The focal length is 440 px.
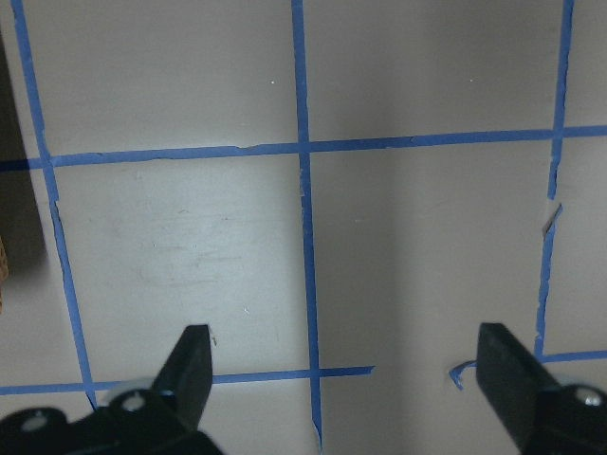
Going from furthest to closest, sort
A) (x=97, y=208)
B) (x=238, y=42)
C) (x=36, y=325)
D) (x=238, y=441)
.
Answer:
(x=238, y=441) > (x=36, y=325) > (x=97, y=208) > (x=238, y=42)

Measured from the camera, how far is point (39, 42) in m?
0.378

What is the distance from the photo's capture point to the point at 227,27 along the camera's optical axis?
38.0cm

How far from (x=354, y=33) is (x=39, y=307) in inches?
15.65

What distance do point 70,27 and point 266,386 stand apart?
1.258 feet

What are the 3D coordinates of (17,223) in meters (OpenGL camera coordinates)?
(-0.277, 0.003, -0.416)

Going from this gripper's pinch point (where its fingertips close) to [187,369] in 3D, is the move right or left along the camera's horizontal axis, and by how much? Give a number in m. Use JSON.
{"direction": "left", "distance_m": 0.044}

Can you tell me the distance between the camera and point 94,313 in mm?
441

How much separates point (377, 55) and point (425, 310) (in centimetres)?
25.0

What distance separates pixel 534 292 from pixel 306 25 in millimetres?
338

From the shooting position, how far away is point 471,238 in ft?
1.416

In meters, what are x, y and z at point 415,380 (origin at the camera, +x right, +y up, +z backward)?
(0.111, -0.164, -0.469)

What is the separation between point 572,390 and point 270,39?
1.170 ft

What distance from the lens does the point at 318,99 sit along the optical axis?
397 mm

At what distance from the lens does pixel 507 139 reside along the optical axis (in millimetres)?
409

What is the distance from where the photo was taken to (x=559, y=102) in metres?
0.402

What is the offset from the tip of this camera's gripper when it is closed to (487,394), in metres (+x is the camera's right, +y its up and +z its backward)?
(0.043, -0.013, 0.023)

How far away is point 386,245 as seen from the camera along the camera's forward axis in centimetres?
43.2

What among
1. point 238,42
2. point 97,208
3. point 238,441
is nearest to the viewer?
point 238,42

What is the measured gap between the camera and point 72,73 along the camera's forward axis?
38.5cm

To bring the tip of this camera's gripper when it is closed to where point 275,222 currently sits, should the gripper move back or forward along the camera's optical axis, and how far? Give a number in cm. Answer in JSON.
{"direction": "forward", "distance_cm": 26.4}

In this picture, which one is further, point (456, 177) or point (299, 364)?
point (299, 364)

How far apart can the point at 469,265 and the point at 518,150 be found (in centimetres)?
11.9

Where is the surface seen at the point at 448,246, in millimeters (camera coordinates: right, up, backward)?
(133, -20, -433)

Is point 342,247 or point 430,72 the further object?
point 342,247

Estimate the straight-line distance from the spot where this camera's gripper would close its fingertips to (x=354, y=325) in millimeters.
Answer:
301
